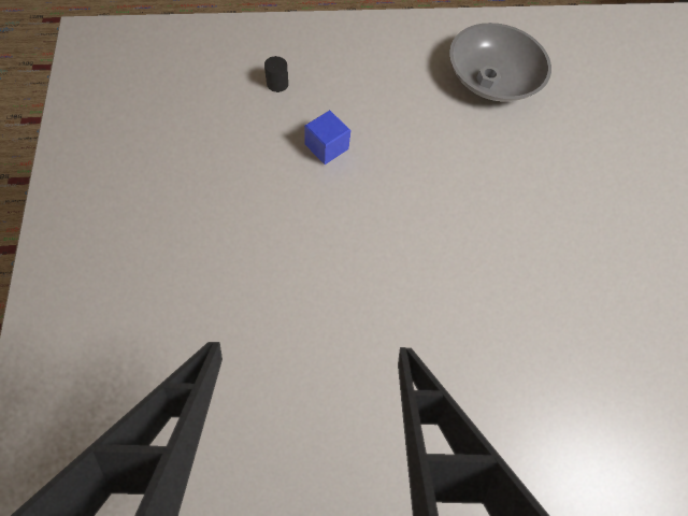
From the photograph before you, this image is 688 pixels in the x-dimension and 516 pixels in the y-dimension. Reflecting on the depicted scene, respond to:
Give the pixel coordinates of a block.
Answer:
[327, 137]

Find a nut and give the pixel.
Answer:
(490, 79)

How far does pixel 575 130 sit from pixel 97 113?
38.7 cm

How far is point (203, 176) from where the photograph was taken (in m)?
0.331

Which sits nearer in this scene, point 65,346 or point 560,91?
point 65,346

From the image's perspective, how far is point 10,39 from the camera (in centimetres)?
150.3

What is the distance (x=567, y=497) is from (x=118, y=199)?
13.72 inches

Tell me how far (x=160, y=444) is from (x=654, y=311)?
334 mm

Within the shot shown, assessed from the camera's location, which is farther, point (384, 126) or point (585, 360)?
point (384, 126)

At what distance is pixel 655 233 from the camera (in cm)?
33.6

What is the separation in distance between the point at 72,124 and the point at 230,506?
0.297 m

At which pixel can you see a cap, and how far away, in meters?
[276,73], 0.350 meters

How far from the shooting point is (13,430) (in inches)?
10.06

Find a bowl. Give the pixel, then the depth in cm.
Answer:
(503,55), 39.5 cm

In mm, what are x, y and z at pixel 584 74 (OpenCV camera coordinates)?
(215, -164, 399)

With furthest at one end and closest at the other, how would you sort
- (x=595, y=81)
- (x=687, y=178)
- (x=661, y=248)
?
(x=595, y=81), (x=687, y=178), (x=661, y=248)

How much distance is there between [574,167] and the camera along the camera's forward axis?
35.7 centimetres

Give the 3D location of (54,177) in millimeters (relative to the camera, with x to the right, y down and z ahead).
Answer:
(-210, -58, 323)

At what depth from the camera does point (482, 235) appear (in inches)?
12.83

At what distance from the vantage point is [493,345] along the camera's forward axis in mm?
293

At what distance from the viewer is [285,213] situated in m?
0.323
